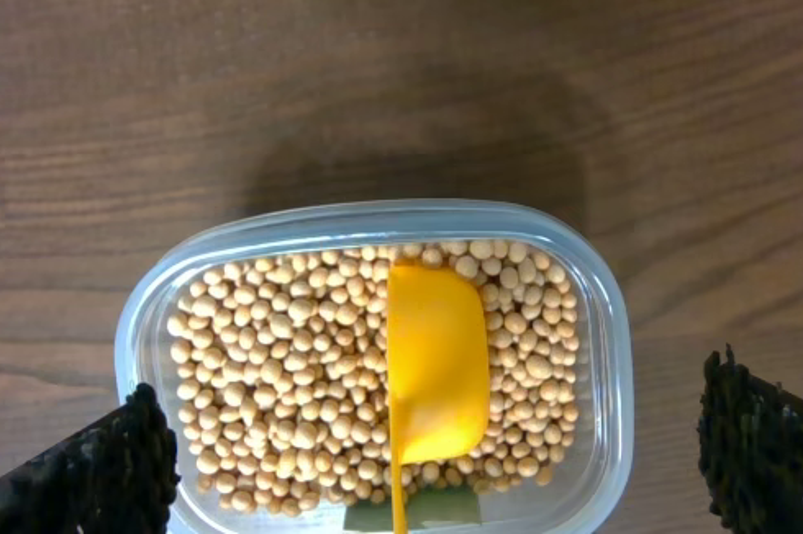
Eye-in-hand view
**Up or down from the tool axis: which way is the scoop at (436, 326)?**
down

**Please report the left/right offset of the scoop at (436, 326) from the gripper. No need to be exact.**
right: 5 mm

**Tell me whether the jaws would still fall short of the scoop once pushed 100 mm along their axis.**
no

